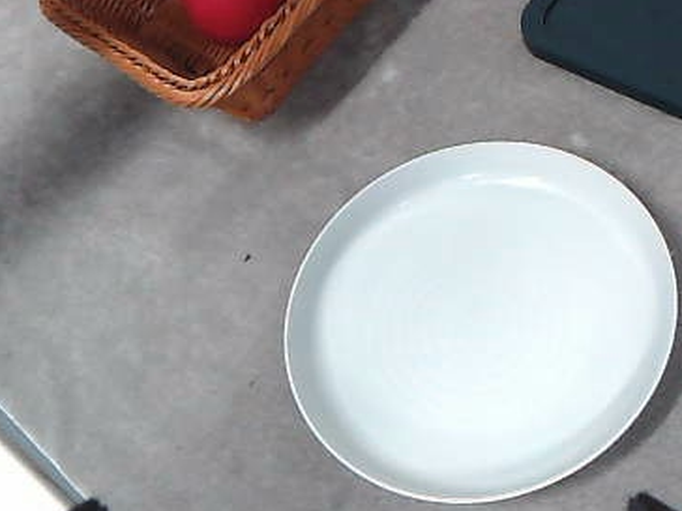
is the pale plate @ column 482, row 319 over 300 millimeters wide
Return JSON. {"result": false}
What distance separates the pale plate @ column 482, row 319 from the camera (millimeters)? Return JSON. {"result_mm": 405}
